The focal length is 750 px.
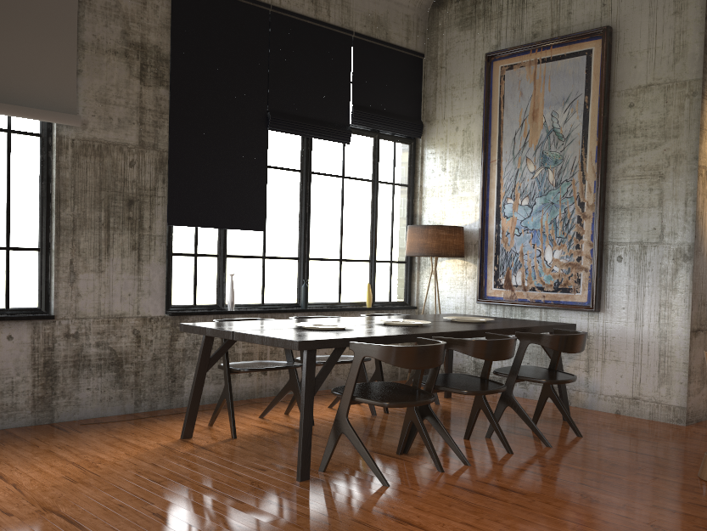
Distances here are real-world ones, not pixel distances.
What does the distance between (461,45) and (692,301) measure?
4.42 metres

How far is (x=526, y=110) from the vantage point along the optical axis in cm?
904

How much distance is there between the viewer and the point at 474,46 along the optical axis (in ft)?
31.9

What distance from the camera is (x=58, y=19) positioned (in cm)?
686

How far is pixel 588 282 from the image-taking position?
8386 mm

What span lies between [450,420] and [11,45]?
533 centimetres

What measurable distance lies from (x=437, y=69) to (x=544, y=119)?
6.35 feet

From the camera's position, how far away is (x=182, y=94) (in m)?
7.80

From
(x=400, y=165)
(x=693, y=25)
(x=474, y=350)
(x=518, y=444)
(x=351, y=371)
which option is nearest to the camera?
(x=351, y=371)

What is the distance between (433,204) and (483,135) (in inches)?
47.6

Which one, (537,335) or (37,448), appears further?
(537,335)

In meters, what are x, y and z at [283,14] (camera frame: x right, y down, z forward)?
(-0.79, -2.84, 8.64)

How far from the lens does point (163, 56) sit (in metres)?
7.62

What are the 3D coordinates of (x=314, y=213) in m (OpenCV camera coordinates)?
(-0.47, -0.62, 9.15)

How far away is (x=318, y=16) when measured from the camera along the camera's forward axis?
9.00 metres

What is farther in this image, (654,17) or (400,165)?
(400,165)

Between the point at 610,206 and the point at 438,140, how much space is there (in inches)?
106

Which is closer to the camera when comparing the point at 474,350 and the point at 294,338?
the point at 294,338

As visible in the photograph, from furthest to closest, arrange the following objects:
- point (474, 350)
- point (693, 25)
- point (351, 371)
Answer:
point (693, 25) > point (474, 350) > point (351, 371)

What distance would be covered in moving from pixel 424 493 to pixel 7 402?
12.8 ft

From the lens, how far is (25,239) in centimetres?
682

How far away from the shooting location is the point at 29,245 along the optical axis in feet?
22.4

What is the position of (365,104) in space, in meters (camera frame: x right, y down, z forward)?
(0.15, -2.03, 9.57)
